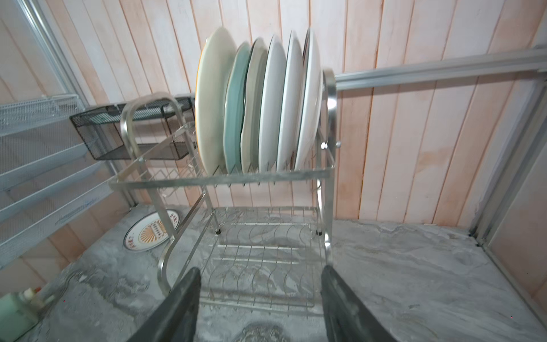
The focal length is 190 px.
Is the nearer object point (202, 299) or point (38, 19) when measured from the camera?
point (202, 299)

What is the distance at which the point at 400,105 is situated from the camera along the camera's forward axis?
0.445 m

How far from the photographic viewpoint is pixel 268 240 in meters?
0.556

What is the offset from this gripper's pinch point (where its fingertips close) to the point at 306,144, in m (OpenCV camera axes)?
(0.058, -0.077, 0.140)

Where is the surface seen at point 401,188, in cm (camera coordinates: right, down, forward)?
(39.1, 5.4, 52.6)

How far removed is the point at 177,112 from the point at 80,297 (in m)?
0.505

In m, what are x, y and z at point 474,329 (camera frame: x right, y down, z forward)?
(0.371, 0.262, 0.331)

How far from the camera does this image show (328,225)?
325 millimetres

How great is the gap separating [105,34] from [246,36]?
0.432 m

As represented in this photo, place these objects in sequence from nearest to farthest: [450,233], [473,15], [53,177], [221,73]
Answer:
[221,73] < [473,15] < [450,233] < [53,177]

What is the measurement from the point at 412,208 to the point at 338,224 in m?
0.208

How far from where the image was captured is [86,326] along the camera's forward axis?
16.68 inches

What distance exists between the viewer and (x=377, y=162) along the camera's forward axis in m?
0.516

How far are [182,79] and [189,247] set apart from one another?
47.2cm

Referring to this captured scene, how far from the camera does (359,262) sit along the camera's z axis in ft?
1.505

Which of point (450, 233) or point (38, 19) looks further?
point (38, 19)

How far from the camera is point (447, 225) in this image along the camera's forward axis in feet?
1.731

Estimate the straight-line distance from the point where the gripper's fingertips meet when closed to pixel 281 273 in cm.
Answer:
42.1

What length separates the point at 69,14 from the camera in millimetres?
556

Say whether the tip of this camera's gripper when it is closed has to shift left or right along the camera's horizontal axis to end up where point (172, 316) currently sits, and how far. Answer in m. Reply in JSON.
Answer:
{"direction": "left", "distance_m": 0.027}

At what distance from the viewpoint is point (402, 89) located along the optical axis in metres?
0.430

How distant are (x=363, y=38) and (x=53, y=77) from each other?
89.5 cm

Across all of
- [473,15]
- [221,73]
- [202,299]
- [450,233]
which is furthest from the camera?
[450,233]

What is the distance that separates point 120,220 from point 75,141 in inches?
12.16

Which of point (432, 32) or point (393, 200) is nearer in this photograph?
point (432, 32)

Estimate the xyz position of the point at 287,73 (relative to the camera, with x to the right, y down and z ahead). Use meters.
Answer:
(0.031, -0.099, 0.212)

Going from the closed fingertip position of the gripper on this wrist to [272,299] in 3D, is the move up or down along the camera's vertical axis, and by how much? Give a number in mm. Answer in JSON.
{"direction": "down", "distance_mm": 220}
